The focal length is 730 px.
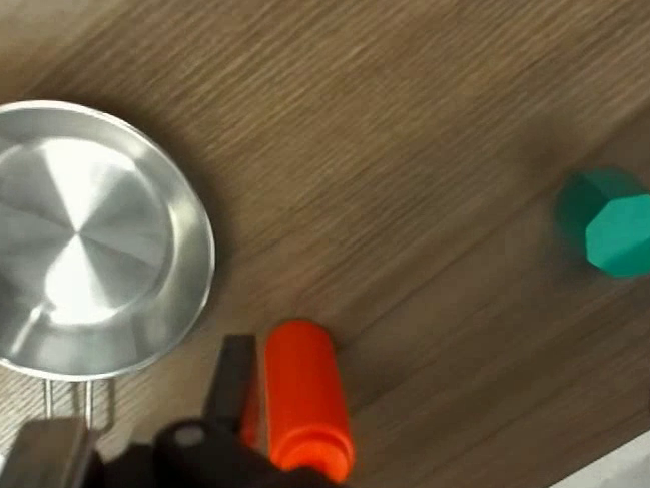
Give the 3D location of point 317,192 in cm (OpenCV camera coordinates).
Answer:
(-0.3, -2.4, 35.0)

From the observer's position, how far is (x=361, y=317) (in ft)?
1.238

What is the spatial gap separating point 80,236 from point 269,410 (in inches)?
4.88

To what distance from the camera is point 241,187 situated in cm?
34.8

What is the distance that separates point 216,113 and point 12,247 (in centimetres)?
12.0

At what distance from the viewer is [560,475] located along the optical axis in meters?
0.423

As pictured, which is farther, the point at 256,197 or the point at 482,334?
the point at 482,334

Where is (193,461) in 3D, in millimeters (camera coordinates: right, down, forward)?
(-19, 32, 106)

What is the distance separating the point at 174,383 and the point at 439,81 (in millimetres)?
206

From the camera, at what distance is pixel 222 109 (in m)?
0.334

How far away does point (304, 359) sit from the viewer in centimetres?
34.5

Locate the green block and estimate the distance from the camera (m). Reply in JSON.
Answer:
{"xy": [630, 232], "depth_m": 0.314}

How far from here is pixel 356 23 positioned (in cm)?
32.0

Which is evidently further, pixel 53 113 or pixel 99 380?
pixel 99 380

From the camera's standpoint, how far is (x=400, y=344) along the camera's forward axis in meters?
0.385

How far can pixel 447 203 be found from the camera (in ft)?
1.159

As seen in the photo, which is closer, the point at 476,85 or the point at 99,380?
the point at 476,85

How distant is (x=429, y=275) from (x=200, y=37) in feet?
0.511
